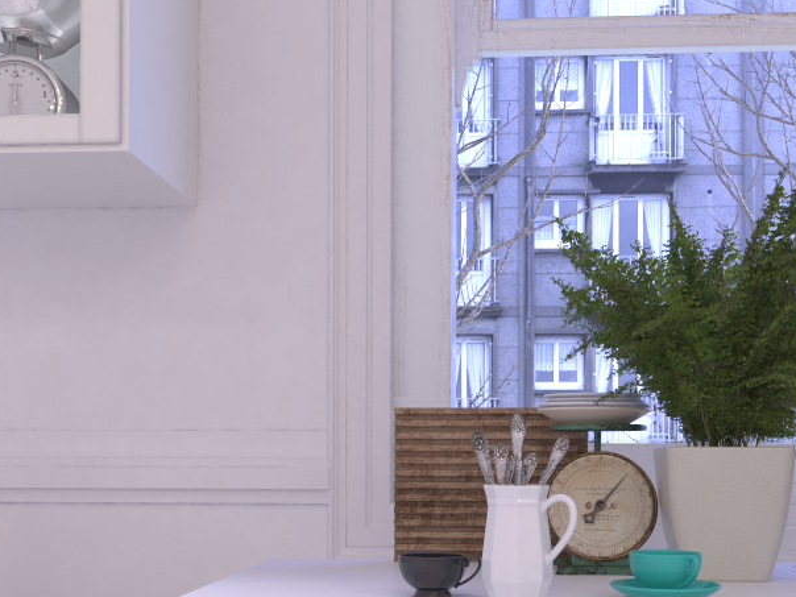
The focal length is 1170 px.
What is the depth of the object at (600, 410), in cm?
168.4
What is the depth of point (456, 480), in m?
1.777
